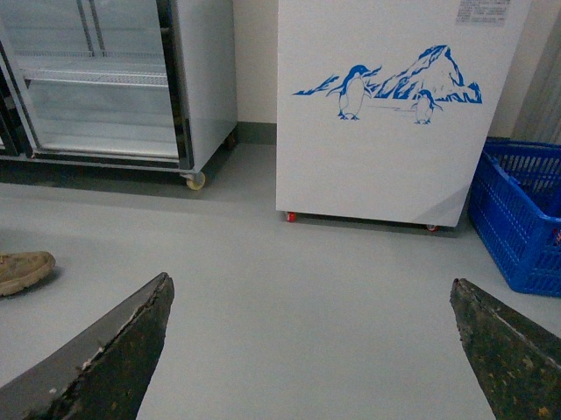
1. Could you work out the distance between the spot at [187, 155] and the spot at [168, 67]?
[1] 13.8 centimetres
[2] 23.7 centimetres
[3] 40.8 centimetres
2
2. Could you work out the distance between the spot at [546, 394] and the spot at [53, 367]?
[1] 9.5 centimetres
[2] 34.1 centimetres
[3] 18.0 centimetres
1
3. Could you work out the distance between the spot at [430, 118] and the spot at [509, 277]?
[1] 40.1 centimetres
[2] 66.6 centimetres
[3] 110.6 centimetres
1
